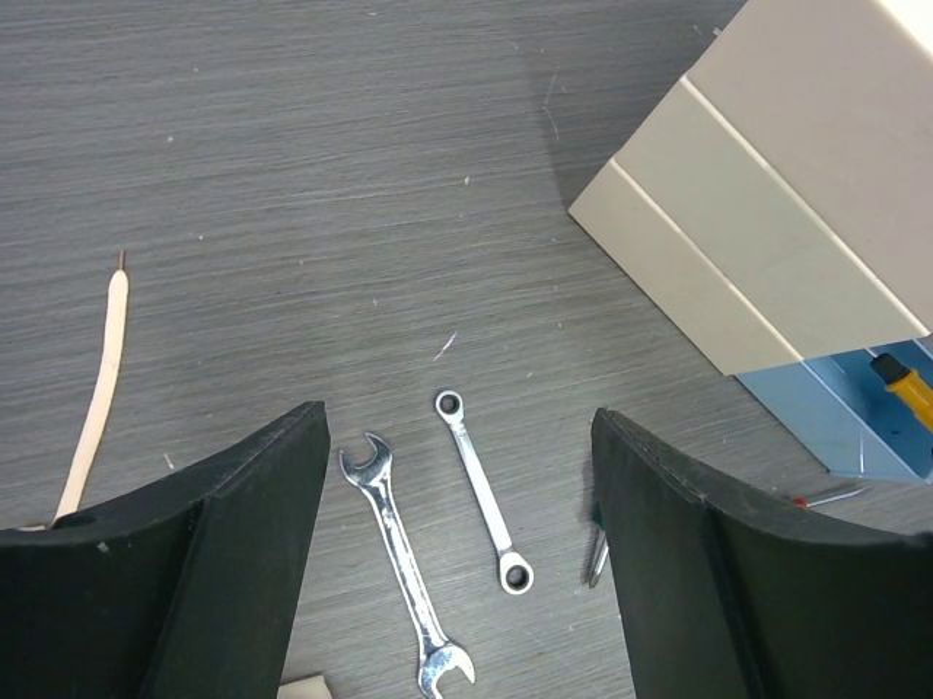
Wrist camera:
Prompt: right of the claw: the thin pale wooden stick at (99,386)?
Response: Nope

Prompt: How far ahead of your fingertips is the thin pale wooden stick at (99,386), counting only the way the gripper faces? Answer in a sentence.
Response: Only counting the approach direction, the thin pale wooden stick at (99,386) is forward of the fingertip plane by 0.120 metres.

